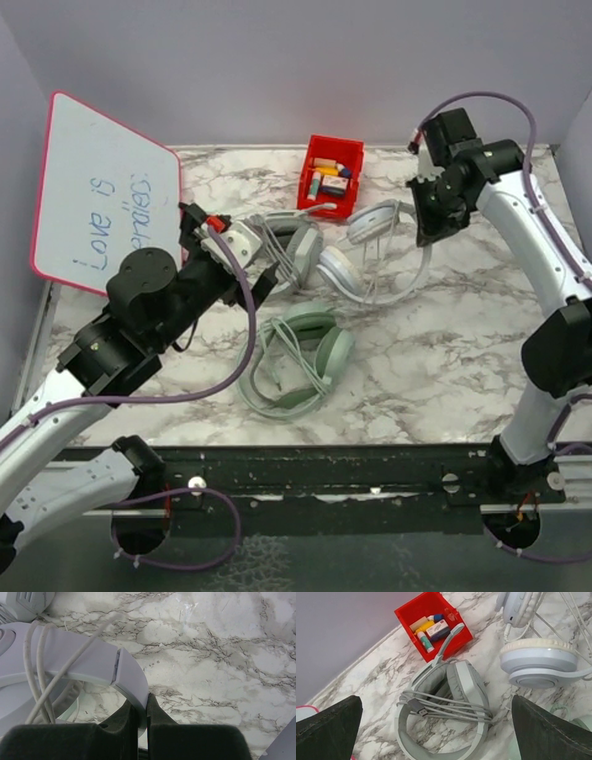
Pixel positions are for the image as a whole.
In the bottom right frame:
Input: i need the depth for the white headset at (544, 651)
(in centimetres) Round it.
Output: 28 centimetres
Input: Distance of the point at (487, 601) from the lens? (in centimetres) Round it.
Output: 67 centimetres
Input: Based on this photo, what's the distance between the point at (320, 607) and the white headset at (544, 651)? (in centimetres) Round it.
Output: 52 centimetres
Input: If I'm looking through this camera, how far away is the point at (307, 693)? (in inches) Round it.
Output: 27 inches
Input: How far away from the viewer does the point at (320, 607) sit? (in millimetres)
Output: 593 millimetres
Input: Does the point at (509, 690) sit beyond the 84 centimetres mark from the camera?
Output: No
